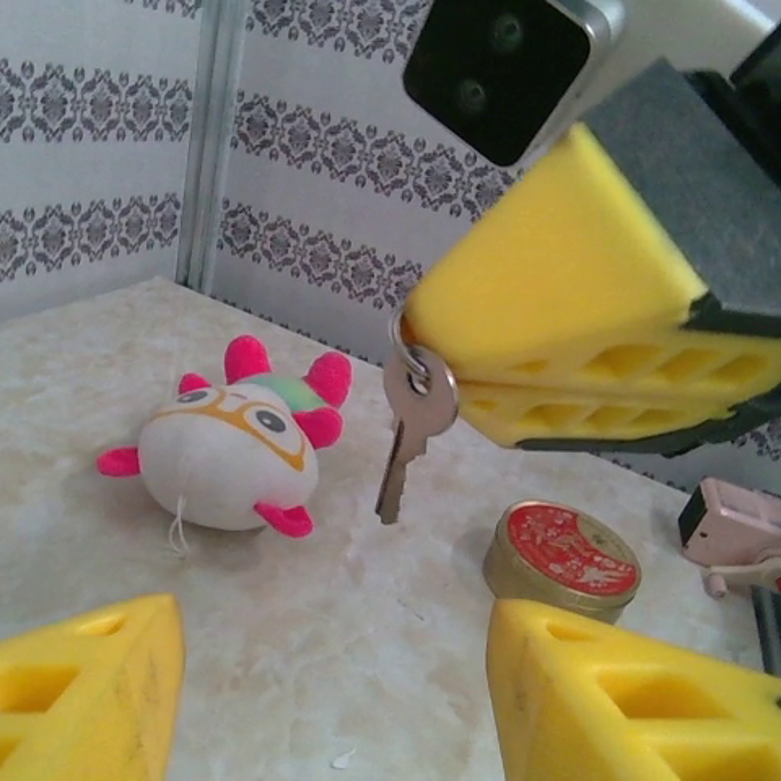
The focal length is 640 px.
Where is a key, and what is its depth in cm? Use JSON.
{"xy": [423, 405], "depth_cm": 10.2}
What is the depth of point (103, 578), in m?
0.38
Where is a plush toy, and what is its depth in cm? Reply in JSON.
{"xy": [223, 456], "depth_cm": 39.4}
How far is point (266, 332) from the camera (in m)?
0.74
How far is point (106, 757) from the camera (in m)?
0.07
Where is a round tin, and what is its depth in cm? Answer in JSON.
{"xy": [554, 554], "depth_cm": 43.0}
